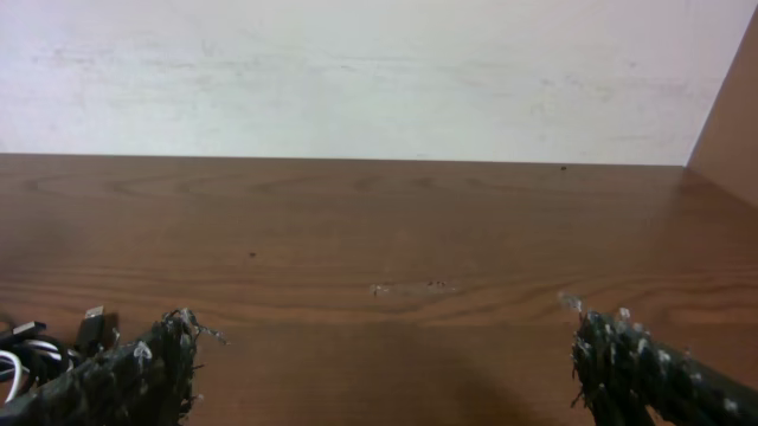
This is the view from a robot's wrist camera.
gripper advance to level with the black USB plug at x=88, y=344 = 13.7 cm
the black USB plug at x=88, y=344 left-right relation to gripper = left
